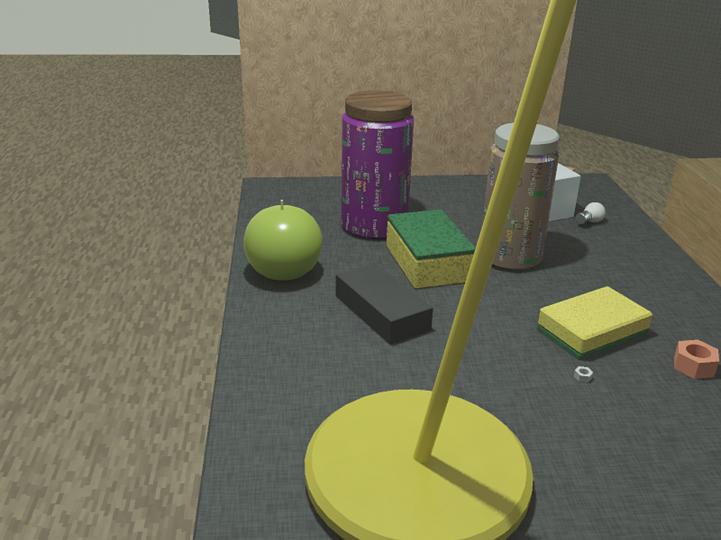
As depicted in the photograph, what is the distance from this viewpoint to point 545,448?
545 millimetres

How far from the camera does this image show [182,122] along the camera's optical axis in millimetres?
3731

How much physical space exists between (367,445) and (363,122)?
378 mm

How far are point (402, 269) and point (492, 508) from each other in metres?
0.343

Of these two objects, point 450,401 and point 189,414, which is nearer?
point 450,401

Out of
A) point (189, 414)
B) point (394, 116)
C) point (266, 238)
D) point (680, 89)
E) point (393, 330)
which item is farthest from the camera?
point (680, 89)

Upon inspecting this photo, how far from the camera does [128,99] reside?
13.341ft

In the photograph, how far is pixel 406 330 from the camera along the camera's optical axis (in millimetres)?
659

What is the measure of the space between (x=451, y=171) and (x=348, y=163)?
1.672 feet

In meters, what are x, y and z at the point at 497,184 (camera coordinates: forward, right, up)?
(0.406, 0.076, 0.048)

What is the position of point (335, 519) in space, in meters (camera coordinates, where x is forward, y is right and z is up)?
(0.464, -0.016, -0.158)

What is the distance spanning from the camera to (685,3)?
3.221 metres

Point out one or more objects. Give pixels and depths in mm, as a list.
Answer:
- sponge [594, 322]: 652 mm
- jar [375, 161]: 786 mm

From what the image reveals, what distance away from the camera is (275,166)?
1.248 m

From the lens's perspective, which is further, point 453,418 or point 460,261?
point 460,261

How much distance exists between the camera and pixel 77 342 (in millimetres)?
2038

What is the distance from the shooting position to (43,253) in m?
2.486

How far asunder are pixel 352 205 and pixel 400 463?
38.1 centimetres
